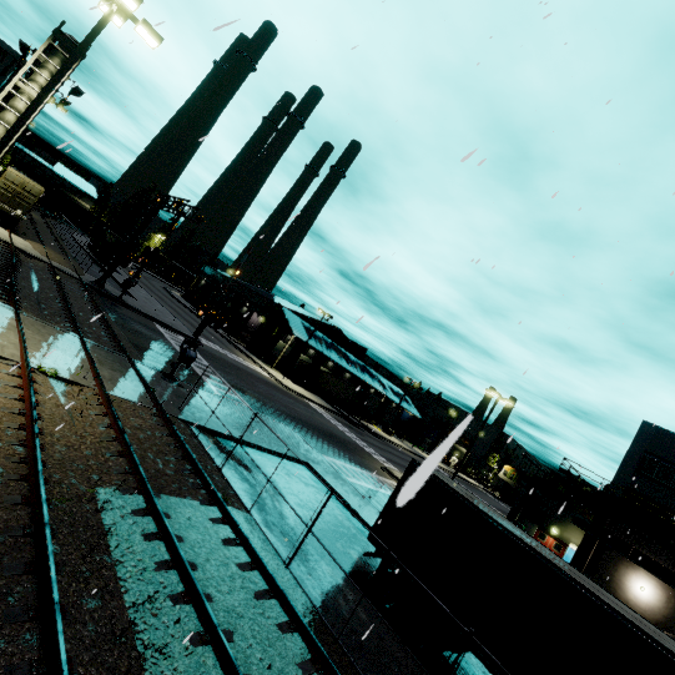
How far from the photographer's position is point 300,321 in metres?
59.1

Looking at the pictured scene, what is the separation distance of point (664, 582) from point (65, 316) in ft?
134

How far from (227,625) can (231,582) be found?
45.2 inches

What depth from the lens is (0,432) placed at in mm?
8271

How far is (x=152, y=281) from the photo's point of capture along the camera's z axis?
7634cm

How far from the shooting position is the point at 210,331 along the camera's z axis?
54.0 m

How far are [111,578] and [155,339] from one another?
22.5 m

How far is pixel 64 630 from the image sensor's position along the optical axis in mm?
5359

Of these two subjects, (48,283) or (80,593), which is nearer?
(80,593)

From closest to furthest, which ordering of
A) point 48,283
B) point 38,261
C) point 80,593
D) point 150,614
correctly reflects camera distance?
point 80,593, point 150,614, point 48,283, point 38,261

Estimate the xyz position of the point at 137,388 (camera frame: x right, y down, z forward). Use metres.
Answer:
(-7.49, 1.90, 15.40)

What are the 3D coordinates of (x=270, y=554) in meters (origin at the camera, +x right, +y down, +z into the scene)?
(-1.64, 5.31, 10.16)

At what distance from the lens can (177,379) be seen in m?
20.0

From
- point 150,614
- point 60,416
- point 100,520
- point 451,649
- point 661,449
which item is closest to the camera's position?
point 150,614

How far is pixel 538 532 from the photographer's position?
137ft

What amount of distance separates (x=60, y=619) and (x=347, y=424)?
4390cm

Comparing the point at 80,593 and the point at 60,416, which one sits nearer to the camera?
the point at 80,593

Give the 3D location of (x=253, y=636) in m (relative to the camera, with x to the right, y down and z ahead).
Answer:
(-1.43, 5.17, 7.25)

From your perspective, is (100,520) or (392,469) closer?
(100,520)

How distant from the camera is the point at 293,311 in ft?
194

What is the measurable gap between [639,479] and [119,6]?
4241 cm

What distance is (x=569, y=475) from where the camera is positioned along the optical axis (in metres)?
32.3

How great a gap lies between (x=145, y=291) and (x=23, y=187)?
1915 centimetres
